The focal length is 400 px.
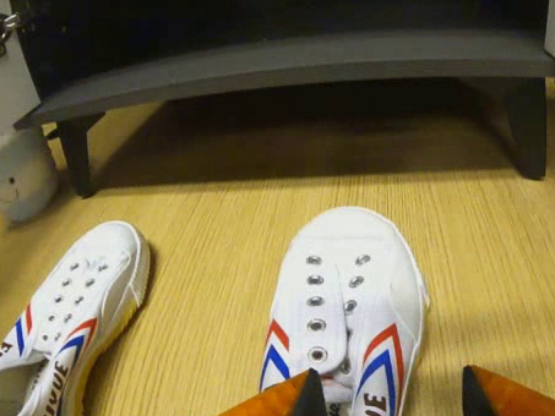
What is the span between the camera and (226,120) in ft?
1.641

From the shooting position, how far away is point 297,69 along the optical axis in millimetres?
267

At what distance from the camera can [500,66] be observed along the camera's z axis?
0.227 metres

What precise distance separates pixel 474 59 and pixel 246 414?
27.3 cm

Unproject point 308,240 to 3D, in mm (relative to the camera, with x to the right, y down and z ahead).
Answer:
(19, 23, 245)

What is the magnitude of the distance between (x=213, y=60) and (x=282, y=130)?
6.04 inches

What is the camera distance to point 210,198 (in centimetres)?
37.2

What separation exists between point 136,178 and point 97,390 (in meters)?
0.279

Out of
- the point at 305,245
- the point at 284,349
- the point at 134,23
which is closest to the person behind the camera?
the point at 284,349

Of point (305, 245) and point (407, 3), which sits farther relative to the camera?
point (407, 3)

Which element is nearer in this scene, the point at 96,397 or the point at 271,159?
the point at 96,397

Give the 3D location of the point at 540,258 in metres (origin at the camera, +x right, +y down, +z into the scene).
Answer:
(0.183, 0.044, 0.228)

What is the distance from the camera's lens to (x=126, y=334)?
10.41 inches

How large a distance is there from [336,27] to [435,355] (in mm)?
332

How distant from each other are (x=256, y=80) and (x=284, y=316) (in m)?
0.190

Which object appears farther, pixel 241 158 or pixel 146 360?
pixel 241 158

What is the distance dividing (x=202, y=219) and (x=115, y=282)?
0.376ft

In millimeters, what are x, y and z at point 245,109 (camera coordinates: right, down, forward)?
(-48, -150, 516)

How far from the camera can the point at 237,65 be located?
0.291 metres

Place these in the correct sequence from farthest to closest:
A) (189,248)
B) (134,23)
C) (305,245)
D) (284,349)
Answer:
1. (134,23)
2. (189,248)
3. (305,245)
4. (284,349)

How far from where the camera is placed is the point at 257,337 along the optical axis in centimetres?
24.0

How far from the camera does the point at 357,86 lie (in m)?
0.505

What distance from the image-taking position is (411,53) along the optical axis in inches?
9.89
